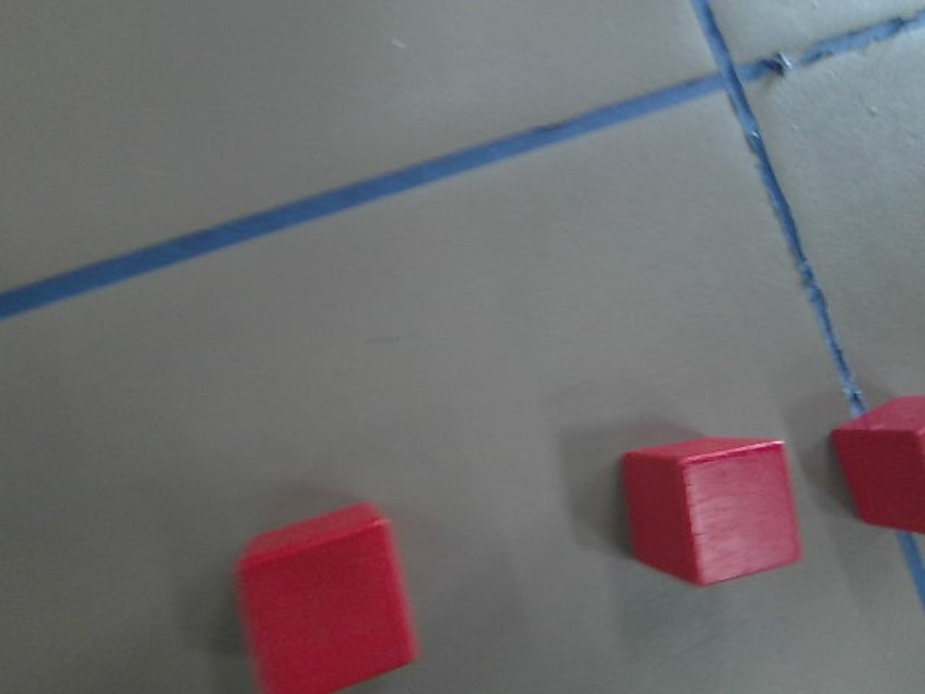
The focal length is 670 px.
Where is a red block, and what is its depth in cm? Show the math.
Pixel: (320, 579)
Edges: (245, 624), (400, 583)
Size in pixels = √((400 - 245)² + (624 - 583)²) = 160 px
Actual size ≈ 5.1 cm
Distance = focal length × actual size / size in pixels = 670 × 5.1 / 160 = 21.4 cm
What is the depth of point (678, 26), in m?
0.34
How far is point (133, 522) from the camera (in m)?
0.26
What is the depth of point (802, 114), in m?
0.35
